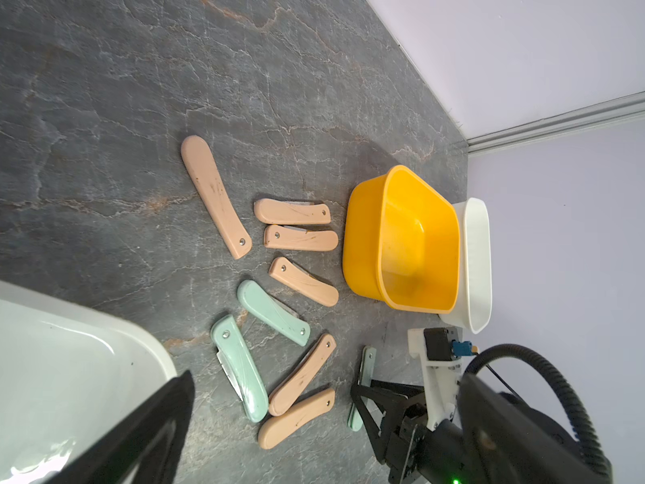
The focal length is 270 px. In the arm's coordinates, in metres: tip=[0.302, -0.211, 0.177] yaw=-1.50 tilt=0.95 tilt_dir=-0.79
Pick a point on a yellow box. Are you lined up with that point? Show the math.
Yellow box: at (400, 237)
Going straight down, the gripper lands at: (163, 325)
Gap right in the picture ≈ 0.352 m
Gap up in the picture ≈ 0.084 m
Picture right, in the arm's axes = (cos(yaw), sin(yaw)) = (cos(-1.50), sin(-1.50)) = (0.071, -0.997)
Picture up, in the arm's axes = (-sin(yaw), cos(yaw)) = (0.997, 0.071)
Move = gap right × picture right + gap up × picture up = 0.352 × (0.071, -0.997) + 0.084 × (0.997, 0.071) = (0.109, -0.345) m
Goal = tip + move = (0.302, -0.211) + (0.109, -0.345) = (0.411, -0.556) m
Length of the move = √(0.109² + (-0.345)²) = 0.362 m
Lined up (within 0.02 m)? 0.362 ≥ 0.02, so no
